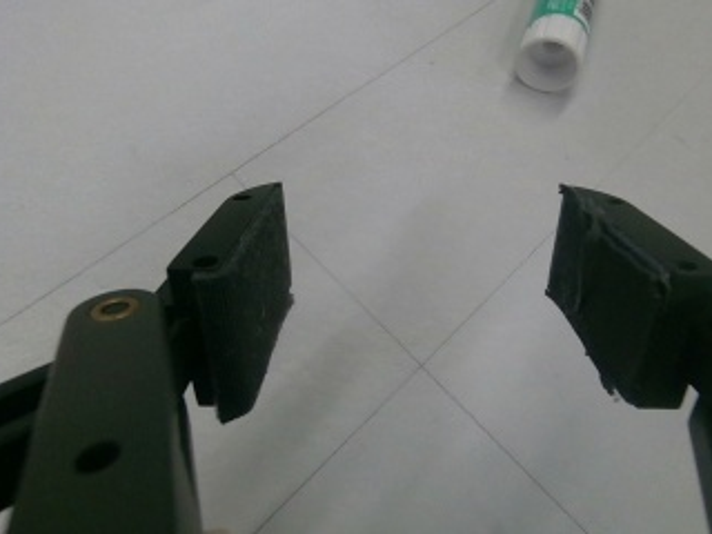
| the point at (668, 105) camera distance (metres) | 0.193 |
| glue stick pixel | (555, 34) |
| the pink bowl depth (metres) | No pink bowl visible |
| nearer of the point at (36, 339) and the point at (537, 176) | point at (36, 339) |
